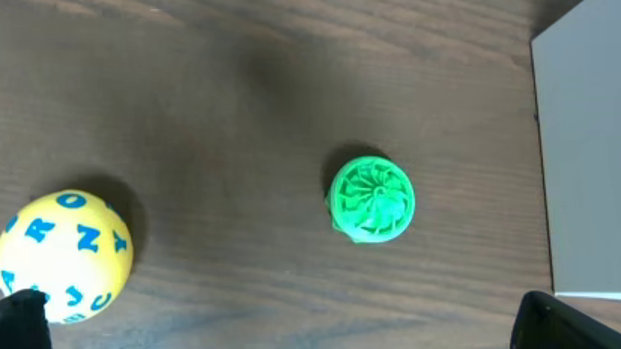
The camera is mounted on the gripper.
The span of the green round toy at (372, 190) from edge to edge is 52 millimetres.
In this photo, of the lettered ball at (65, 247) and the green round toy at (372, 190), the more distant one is the green round toy.
